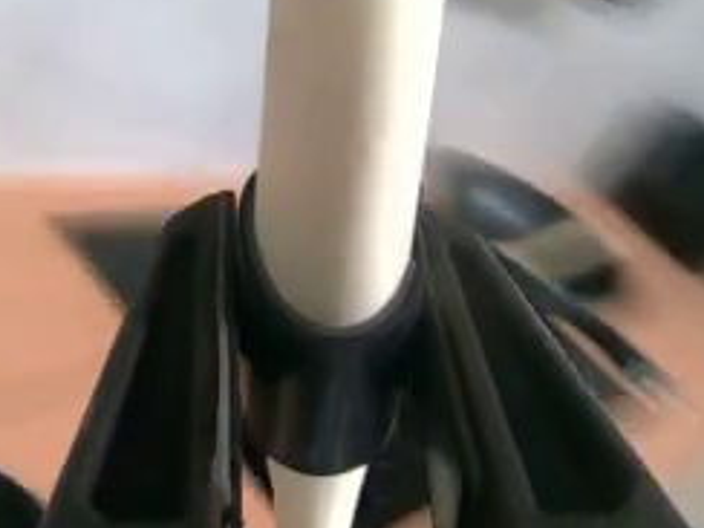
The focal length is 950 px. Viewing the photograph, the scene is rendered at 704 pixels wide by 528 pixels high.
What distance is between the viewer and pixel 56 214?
914 mm

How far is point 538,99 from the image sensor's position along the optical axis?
140.3 centimetres

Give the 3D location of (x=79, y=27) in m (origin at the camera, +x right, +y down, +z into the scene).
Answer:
(-0.257, -0.223, 0.866)

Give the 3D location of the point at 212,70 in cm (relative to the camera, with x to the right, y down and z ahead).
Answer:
(-15.9, -21.8, 105.4)

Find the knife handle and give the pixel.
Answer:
[356,21]

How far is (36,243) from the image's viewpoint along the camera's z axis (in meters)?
0.854

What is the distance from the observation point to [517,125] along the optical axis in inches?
57.48

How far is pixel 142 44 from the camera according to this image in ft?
3.091

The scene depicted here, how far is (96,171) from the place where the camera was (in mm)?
1034

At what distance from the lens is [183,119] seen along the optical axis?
1083 mm

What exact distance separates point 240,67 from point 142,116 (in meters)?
0.122

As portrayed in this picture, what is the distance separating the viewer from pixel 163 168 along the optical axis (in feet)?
3.707
